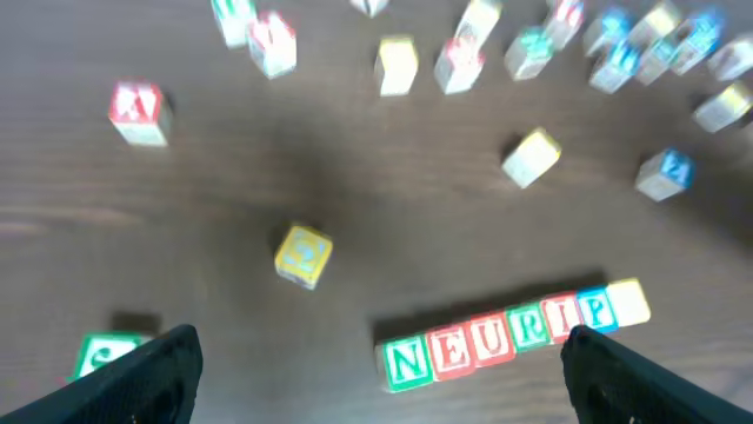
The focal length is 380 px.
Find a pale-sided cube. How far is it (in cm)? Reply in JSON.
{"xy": [667, 170], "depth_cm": 34.8}
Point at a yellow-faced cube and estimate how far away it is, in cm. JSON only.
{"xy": [304, 252], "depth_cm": 25.6}
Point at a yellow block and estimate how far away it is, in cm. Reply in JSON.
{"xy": [628, 302], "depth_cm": 29.1}
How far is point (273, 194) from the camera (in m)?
0.299
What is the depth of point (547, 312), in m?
0.275
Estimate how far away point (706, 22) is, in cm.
44.6
